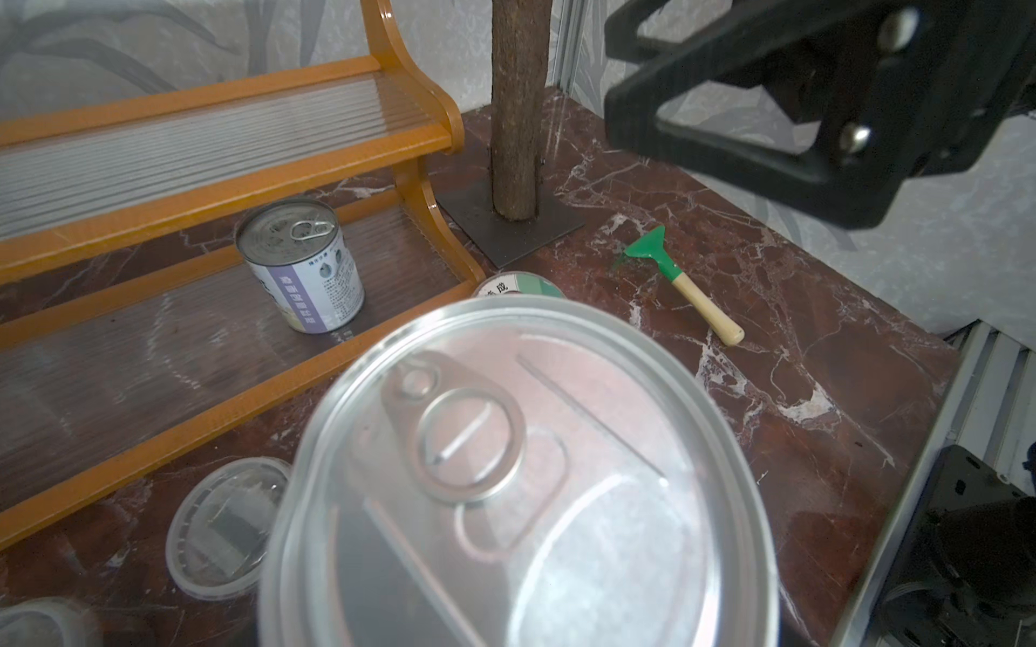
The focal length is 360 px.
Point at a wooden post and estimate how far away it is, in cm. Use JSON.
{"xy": [526, 52], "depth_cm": 33.4}
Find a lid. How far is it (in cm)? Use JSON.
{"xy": [221, 527], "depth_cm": 21.0}
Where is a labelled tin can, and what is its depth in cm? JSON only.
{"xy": [289, 241], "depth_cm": 28.6}
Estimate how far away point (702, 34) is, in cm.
9.3
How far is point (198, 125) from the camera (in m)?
0.266
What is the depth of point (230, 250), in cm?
37.7
